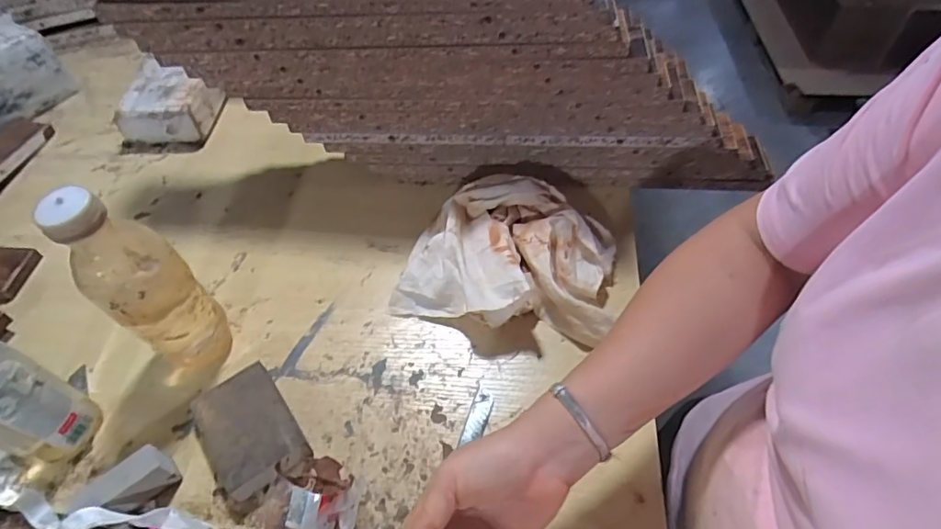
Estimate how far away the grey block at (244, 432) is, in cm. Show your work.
Edge pixels: (214, 386), (269, 483)
Actual span ≈ 9.8 cm
Span in the image = √((269 − 214)² + (483 − 386)²) = 112 px
Focal length ≈ 540 px
Depth = focal length × actual span / span in the image = 540 × 9.8 / 112 = 47.2 cm
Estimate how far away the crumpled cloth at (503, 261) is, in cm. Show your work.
Edge pixels: (403, 269), (614, 269)
Actual span ≈ 21.9 cm
Span in the image = 614 − 403 = 211 px
Depth = focal length × actual span / span in the image = 540 × 21.9 / 211 = 56.0 cm
